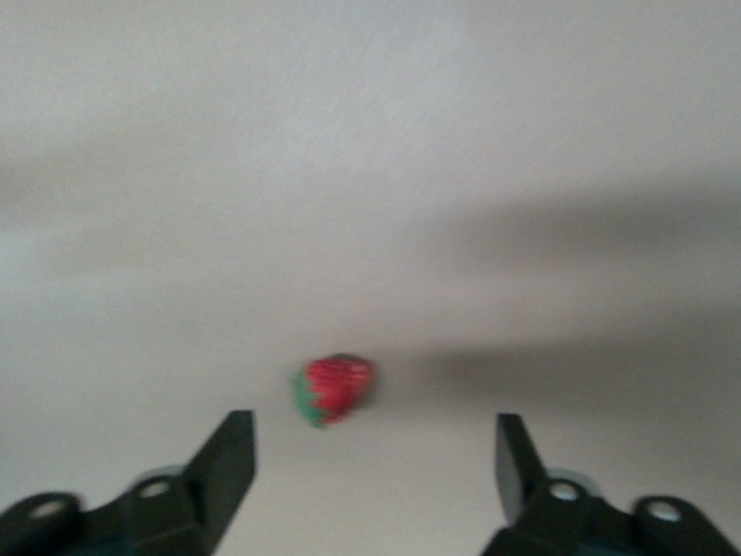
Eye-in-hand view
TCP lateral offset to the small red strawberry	1 inch to the left
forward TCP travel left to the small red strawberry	3 inches
